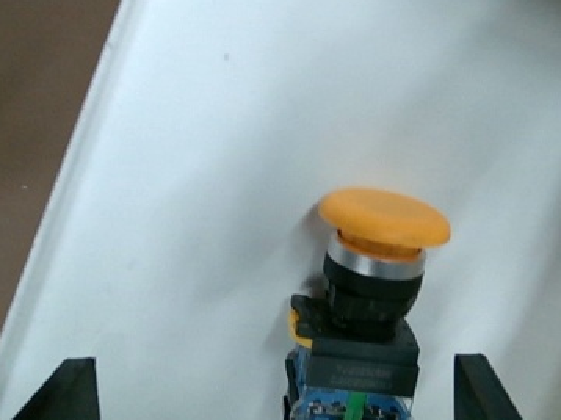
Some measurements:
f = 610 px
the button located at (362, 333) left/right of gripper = right
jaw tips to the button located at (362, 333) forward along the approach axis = 0.7 inches
